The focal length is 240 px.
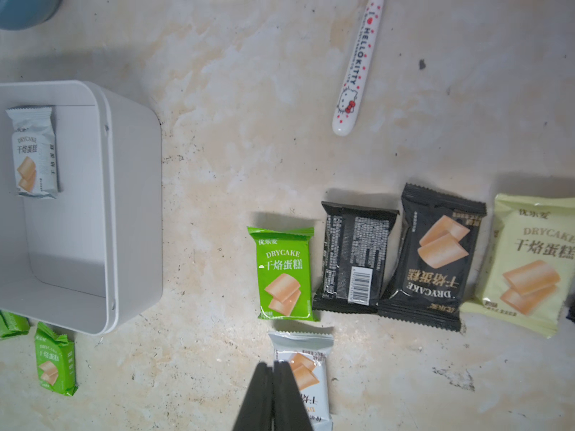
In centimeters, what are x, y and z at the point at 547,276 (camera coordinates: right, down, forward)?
(15.8, 3.5, 15.6)

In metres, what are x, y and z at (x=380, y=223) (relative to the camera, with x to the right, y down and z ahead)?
(0.065, 0.006, 0.174)

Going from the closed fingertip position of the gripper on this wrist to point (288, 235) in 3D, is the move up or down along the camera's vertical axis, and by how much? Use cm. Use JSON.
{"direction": "up", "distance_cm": 3.9}

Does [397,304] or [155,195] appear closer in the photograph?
[397,304]

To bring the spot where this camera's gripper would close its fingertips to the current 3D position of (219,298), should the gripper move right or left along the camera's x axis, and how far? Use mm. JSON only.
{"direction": "left", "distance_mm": 60}

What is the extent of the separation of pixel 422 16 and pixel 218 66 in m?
0.148

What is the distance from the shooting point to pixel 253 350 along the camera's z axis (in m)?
0.221

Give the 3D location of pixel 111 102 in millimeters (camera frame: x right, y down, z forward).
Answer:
(-124, -74, 166)

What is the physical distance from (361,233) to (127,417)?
33.4cm

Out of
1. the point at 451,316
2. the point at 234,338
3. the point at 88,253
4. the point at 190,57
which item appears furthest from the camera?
the point at 88,253

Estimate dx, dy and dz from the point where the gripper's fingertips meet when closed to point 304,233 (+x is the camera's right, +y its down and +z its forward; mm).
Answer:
(18, -40, 92)

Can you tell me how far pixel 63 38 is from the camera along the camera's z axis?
0.741ft

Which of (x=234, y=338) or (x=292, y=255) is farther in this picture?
(x=234, y=338)

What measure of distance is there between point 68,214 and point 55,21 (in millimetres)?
175

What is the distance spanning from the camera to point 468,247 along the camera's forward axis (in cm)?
16.3

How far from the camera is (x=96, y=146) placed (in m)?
0.229

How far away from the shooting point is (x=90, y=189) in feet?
0.775

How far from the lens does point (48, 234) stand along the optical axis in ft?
0.826

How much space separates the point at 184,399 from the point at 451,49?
0.365 meters

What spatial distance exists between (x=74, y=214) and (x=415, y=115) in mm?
327

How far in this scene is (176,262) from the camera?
0.227 m

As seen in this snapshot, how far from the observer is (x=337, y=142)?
18.6cm

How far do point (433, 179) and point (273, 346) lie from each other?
17.2cm

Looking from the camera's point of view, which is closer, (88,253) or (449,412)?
(449,412)

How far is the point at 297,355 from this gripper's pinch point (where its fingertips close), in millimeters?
117

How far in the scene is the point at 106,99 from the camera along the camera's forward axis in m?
0.164

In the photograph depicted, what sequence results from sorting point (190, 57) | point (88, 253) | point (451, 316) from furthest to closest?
point (88, 253) → point (190, 57) → point (451, 316)
